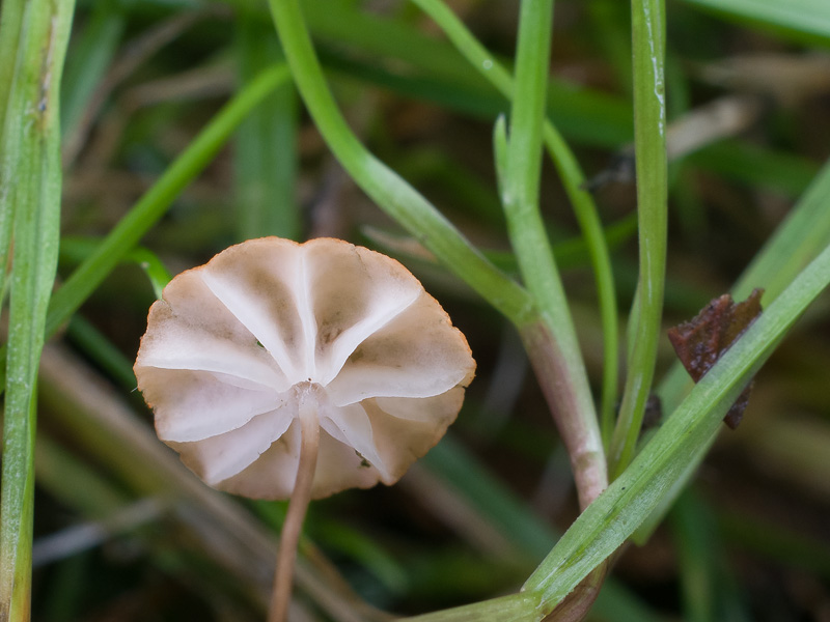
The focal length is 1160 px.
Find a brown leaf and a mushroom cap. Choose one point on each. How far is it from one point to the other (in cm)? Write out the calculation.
Brown leaf: at (716, 340), depth ≈ 4.1 cm
Mushroom cap: at (296, 356), depth ≈ 3.8 cm
Gap across the image ≈ 1.4 cm
Depth gap = 4.1 - 3.8 = 0.3 cm
Straight-line distance = √(gap across the image² + depth gap²) = √(1.4² + 0.3²) = 1.4 cm
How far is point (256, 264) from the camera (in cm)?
3.7
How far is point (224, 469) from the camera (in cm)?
4.0
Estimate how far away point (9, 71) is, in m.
0.05
